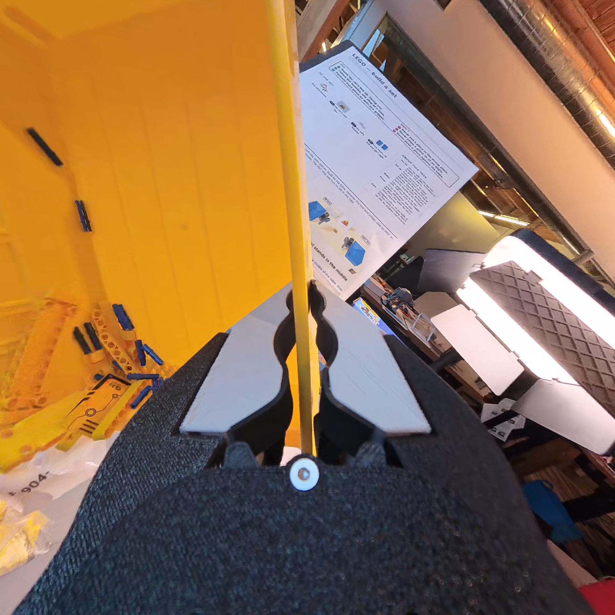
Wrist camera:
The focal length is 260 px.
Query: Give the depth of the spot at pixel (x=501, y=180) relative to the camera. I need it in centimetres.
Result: Roughly 351.5 centimetres.
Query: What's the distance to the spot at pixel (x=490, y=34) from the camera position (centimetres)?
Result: Roughly 259.7 centimetres.
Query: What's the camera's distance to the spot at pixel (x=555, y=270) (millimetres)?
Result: Roughly 267 millimetres.
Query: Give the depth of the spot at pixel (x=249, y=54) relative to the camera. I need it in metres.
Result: Roughly 0.160 metres.
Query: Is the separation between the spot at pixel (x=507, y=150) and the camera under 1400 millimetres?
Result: No.
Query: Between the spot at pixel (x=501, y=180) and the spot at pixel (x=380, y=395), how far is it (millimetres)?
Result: Roughly 4669 millimetres.
